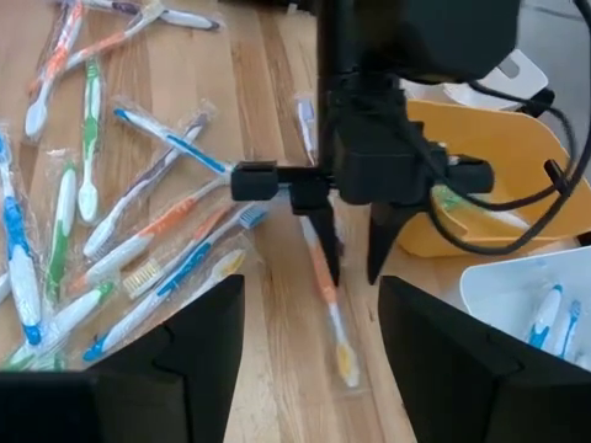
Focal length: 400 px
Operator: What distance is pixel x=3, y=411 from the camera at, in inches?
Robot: 1.4 in
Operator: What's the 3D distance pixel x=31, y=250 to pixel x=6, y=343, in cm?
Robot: 6.1 cm
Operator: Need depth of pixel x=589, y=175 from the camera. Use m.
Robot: 2.323 m
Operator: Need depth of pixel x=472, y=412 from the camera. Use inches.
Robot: 2.6 in
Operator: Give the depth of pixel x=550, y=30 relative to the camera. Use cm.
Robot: 323.1 cm
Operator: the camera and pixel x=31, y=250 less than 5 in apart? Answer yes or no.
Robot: no
